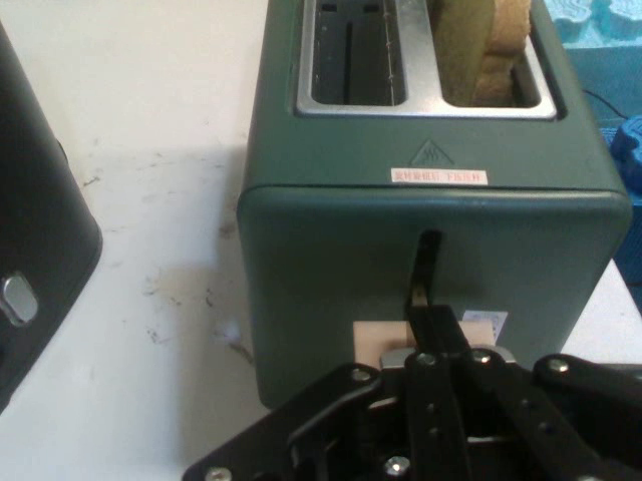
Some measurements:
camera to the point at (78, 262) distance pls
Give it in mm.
348
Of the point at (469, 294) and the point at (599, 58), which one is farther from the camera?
point at (599, 58)
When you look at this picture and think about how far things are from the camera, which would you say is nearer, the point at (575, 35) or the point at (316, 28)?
point at (316, 28)
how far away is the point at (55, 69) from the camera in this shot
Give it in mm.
503
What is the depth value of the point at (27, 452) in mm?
294
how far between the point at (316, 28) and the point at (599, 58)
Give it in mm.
915
